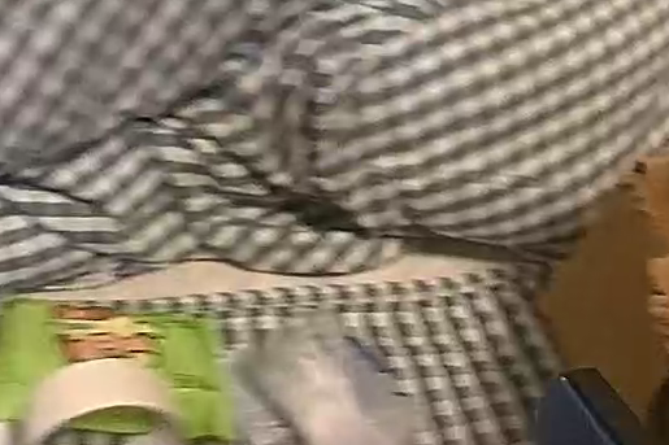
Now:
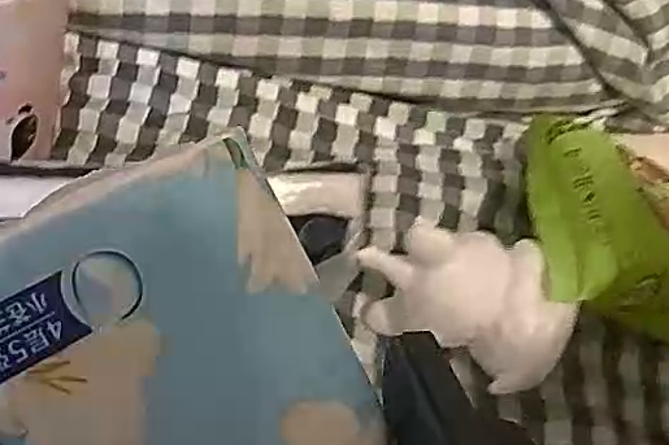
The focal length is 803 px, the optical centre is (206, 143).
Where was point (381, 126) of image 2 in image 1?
out of view
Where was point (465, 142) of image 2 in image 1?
out of view
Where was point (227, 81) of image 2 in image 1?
out of view
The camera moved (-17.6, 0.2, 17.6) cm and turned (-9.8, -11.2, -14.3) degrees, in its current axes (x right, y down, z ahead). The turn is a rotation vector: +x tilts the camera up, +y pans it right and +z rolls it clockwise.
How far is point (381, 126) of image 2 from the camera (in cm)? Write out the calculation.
Match in image 1: out of view, so can't triangulate
Depth by eye ≈ 35.6 cm
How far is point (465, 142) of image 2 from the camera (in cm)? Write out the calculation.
Match in image 1: out of view, so can't triangulate
Depth by eye ≈ 35.2 cm
